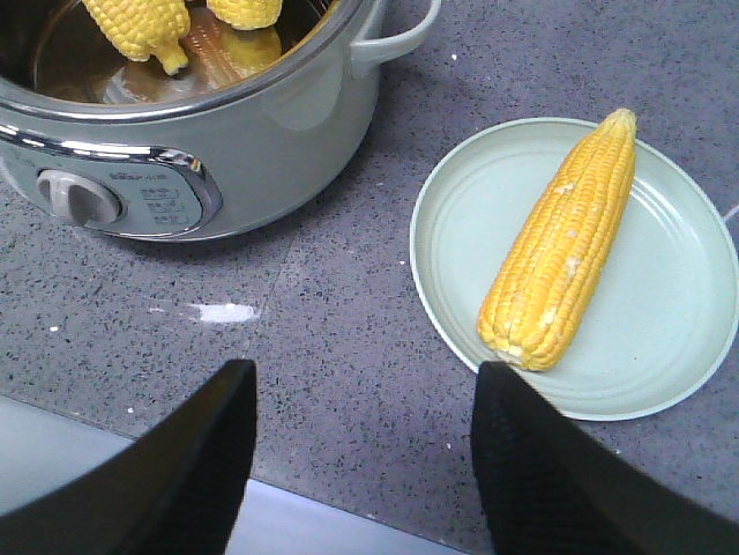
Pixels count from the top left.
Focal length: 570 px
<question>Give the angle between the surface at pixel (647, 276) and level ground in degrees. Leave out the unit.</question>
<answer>8</answer>
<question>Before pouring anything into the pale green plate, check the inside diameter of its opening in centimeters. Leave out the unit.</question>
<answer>19</answer>
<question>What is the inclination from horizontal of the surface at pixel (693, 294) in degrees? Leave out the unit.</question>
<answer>30</answer>
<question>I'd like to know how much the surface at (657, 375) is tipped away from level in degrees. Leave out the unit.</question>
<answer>33</answer>
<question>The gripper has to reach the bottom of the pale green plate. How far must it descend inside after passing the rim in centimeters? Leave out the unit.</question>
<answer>2</answer>
